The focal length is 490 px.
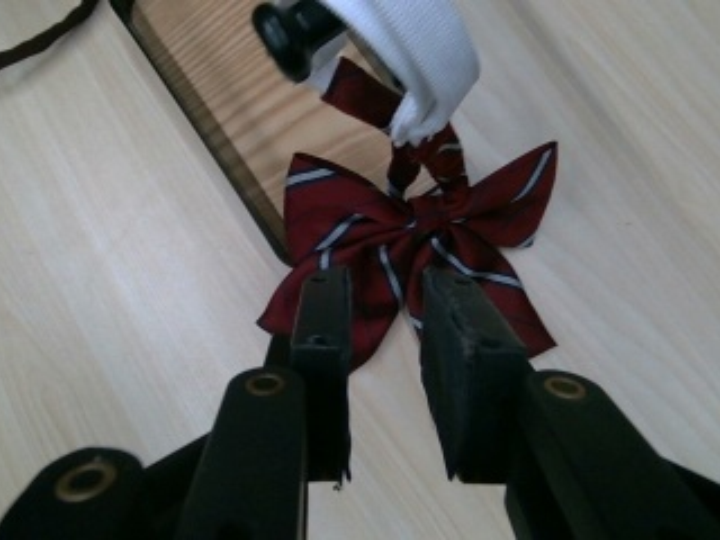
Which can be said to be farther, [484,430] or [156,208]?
[156,208]

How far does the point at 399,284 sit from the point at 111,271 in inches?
6.46

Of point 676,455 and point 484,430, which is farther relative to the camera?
point 676,455

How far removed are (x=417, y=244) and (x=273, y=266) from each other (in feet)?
0.267

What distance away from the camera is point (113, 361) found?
0.268 m

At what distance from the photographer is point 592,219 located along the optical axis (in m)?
0.261

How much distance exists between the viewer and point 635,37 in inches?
10.58

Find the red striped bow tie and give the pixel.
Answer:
(419, 241)

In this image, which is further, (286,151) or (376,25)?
(286,151)

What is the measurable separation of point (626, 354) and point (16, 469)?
0.337 metres

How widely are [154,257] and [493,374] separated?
0.795 ft

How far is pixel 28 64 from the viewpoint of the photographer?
0.286 metres

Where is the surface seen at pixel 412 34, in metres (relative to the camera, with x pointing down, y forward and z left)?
(-0.038, 0.079, -0.008)

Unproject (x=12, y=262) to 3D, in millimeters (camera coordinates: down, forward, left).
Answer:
(-5, 276, 204)

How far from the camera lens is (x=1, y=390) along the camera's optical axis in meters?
0.270

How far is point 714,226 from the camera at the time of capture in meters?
0.258

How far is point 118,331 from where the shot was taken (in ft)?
0.884

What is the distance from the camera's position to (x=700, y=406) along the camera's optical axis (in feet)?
0.822
